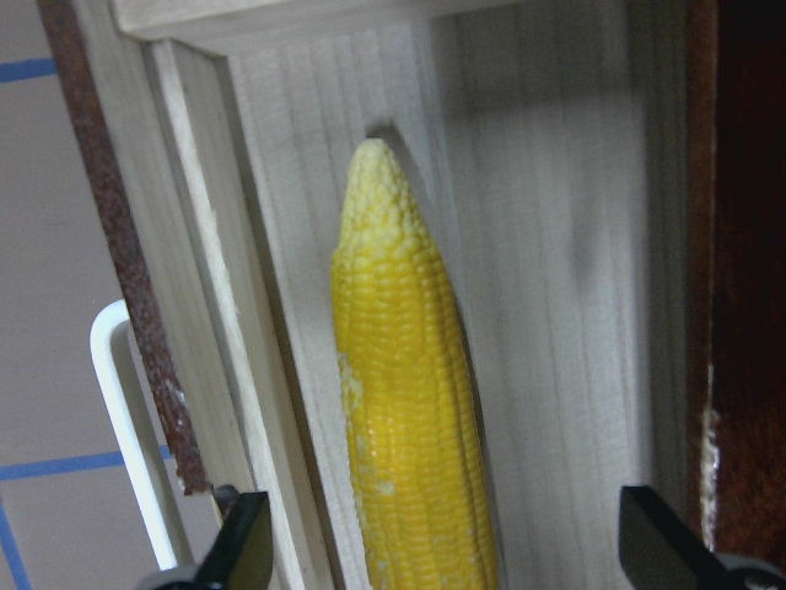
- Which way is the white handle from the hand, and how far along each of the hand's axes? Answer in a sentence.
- You'd move 107mm to the left, 11mm up and 38mm forward.
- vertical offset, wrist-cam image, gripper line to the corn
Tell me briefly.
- 19mm up in the tool frame.
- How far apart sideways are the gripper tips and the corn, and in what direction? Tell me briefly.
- Maybe 8mm to the left.
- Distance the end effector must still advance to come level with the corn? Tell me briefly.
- Approx. 27mm.
